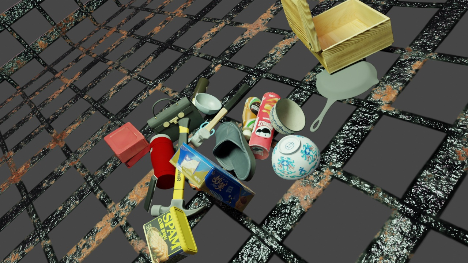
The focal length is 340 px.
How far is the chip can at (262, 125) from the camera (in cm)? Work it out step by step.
Edge pixels: (272, 92), (256, 159)
Real size across the view ≈ 22.2 cm
Size in pixels = sqrt((272 - 256)^2 + (159 - 92)^2) = 69 px
Depth = focal length * real size / size in pixels = 340 * 22.2 / 69 = 109.4 cm
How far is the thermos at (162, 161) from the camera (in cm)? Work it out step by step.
Edge pixels: (161, 133), (164, 189)
Real size across the view ≈ 19.4 cm
Size in pixels = sqrt((164 - 161)^2 + (189 - 133)^2) = 56 px
Depth = focal length * real size / size in pixels = 340 * 19.4 / 56 = 117.8 cm
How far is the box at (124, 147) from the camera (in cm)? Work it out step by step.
Edge pixels: (115, 129), (140, 159)
Real size across the view ≈ 15.1 cm
Size in pixels = sqrt((140 - 115)^2 + (159 - 129)^2) = 39 px
Depth = focal length * real size / size in pixels = 340 * 15.1 / 39 = 131.6 cm
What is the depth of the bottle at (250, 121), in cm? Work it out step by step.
Edge pixels: (258, 97), (246, 139)
Real size across the view ≈ 14.9 cm
Size in pixels = sqrt((258 - 246)^2 + (139 - 97)^2) = 44 px
Depth = focal length * real size / size in pixels = 340 * 14.9 / 44 = 115.1 cm
